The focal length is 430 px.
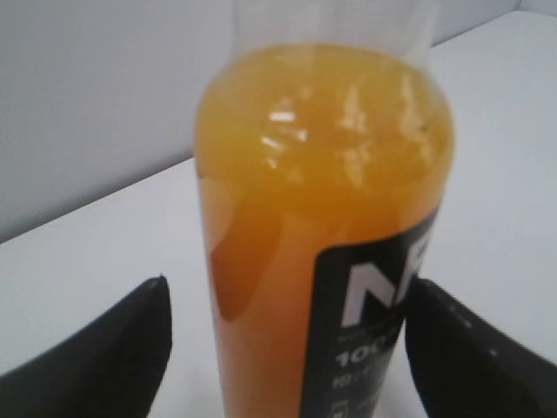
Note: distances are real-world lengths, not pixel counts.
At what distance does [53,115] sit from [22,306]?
3.76 inches

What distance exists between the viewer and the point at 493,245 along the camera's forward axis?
246mm

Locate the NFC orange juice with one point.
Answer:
(326, 235)

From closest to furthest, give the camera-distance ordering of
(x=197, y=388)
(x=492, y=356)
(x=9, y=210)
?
(x=492, y=356)
(x=197, y=388)
(x=9, y=210)

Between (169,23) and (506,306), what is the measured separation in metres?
0.243

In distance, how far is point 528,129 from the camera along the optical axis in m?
0.358

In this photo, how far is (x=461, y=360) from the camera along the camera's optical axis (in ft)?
0.285

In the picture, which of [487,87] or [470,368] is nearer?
[470,368]

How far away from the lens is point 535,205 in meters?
0.277

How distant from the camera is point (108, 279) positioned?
20.2 centimetres

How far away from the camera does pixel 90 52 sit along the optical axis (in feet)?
0.743

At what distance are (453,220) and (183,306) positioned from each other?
167 millimetres

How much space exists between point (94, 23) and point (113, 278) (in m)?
0.131

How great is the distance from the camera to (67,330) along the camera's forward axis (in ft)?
0.593

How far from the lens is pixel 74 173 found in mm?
245

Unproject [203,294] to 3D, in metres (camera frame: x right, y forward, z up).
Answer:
(-0.037, 0.202, -0.046)

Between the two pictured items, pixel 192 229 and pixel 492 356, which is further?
pixel 192 229

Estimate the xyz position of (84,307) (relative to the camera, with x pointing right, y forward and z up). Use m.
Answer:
(-0.086, 0.189, -0.049)
